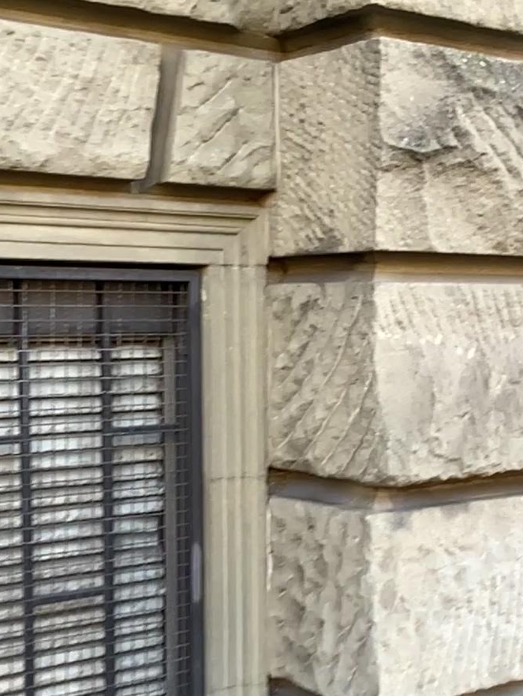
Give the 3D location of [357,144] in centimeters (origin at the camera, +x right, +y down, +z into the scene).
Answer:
(20, -43, 265)

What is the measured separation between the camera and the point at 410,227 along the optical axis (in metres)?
2.71

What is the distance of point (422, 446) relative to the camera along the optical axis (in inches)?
107

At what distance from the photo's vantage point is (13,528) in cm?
286

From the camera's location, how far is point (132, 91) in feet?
8.95

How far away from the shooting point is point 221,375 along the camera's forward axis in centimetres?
292

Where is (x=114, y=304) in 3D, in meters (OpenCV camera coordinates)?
(-0.33, -0.10, 2.91)

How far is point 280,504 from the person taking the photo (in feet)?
9.30

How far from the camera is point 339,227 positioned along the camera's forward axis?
2.69 meters

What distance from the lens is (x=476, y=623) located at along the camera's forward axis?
9.44 ft

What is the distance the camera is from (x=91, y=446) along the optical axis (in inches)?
115
